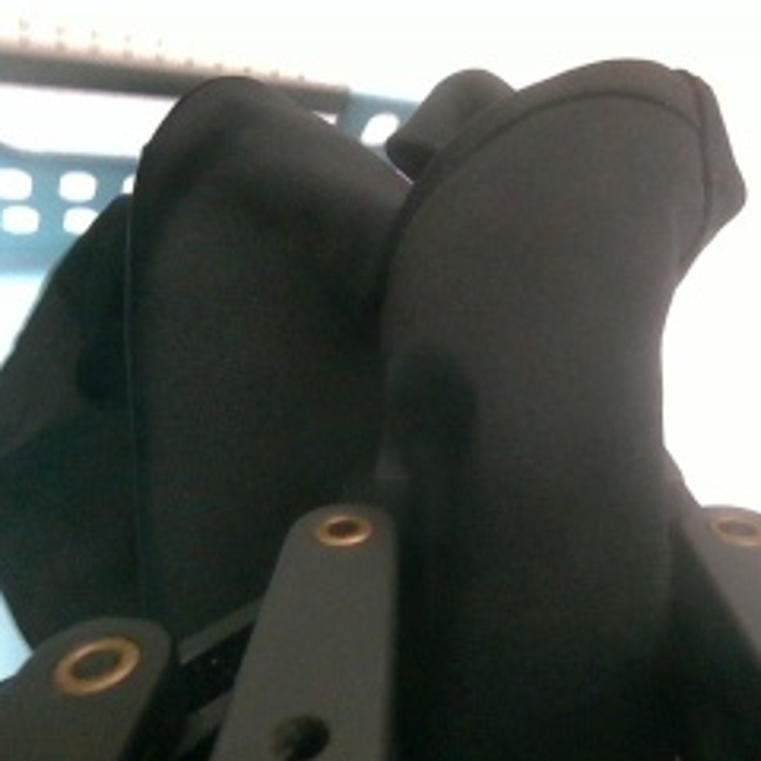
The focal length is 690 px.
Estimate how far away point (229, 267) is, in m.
0.127
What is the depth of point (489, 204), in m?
0.087
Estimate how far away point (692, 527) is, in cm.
7.3
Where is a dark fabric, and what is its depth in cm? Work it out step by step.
Position in the image: (565, 207)
Opposite edges: (387, 391), (660, 428)
Size in pixels = sqrt((660 - 387)**2 + (428 - 391)**2) = 275 px
Physical size ~ 3.4 cm
Depth = focal length * physical size / size in pixels = 690 * 3.4 / 275 = 8.5 cm
